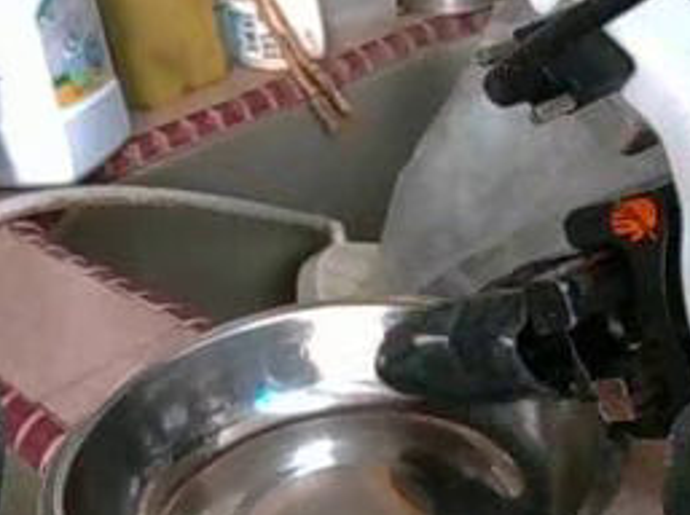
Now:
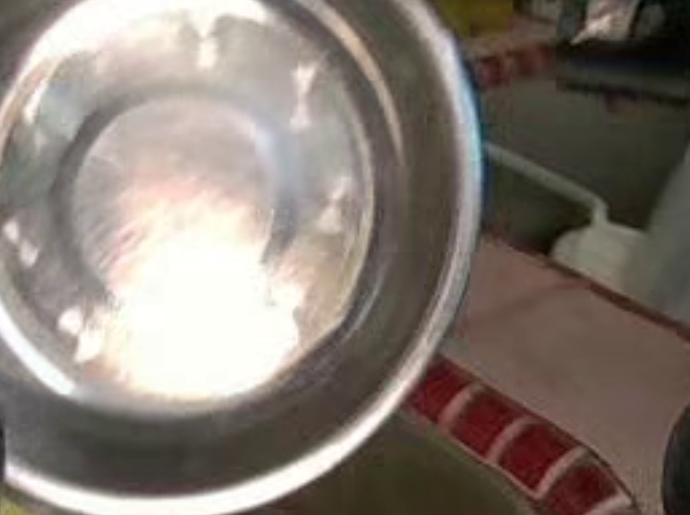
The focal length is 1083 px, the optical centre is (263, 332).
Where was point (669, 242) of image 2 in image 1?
[394, 251]
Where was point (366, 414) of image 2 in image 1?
out of view
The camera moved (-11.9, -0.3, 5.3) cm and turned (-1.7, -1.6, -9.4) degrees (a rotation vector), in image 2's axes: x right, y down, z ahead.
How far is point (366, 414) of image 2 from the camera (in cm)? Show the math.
In image 1: out of view, so can't triangulate
Depth by eye ≈ 23.3 cm
